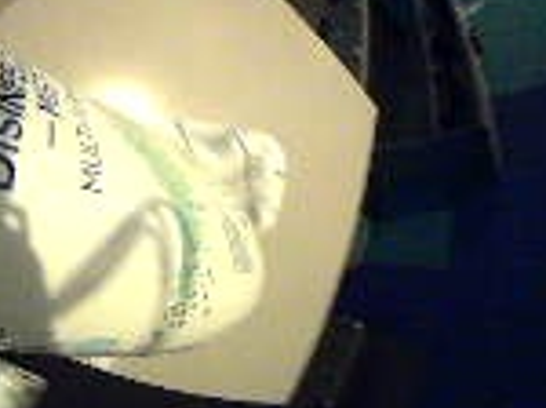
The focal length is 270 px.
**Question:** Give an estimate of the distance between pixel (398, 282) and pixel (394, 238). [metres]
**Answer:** about 0.270 m

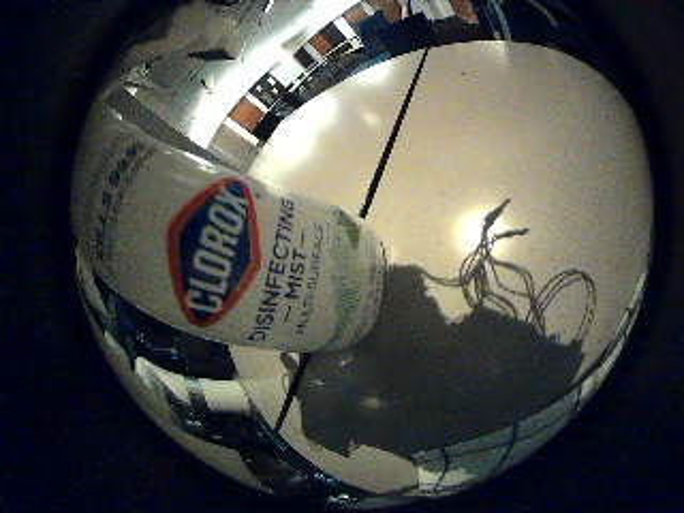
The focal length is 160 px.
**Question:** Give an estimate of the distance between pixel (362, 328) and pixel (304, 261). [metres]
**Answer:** about 0.059 m

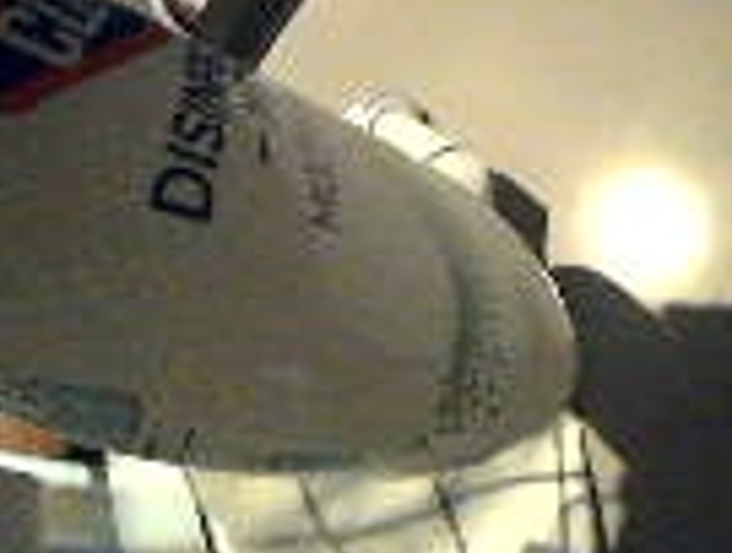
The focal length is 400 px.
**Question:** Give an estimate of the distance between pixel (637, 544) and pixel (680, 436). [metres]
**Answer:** about 0.054 m

